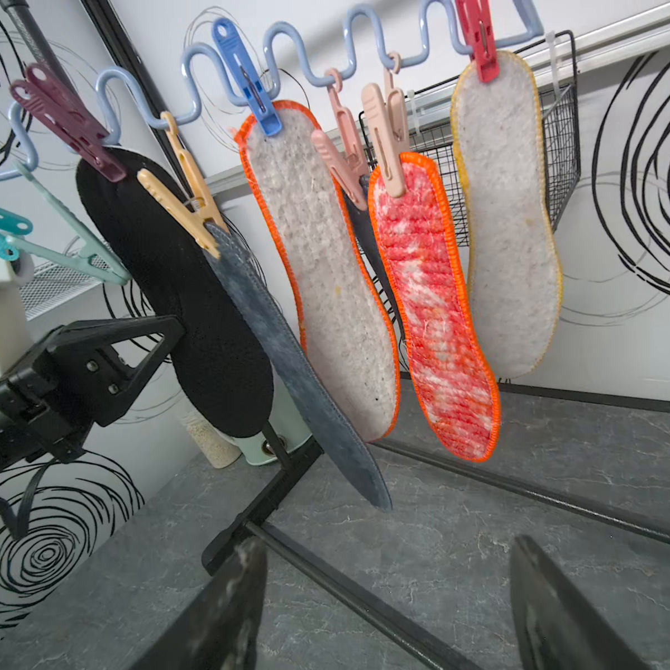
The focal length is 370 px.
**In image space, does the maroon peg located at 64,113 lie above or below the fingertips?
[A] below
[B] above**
B

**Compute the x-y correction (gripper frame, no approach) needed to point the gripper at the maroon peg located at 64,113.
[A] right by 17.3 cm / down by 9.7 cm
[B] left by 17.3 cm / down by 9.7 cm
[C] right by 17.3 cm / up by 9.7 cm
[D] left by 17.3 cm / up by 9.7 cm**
D

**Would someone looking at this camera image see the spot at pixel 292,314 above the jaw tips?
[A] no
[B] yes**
B

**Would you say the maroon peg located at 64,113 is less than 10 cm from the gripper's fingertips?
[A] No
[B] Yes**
A

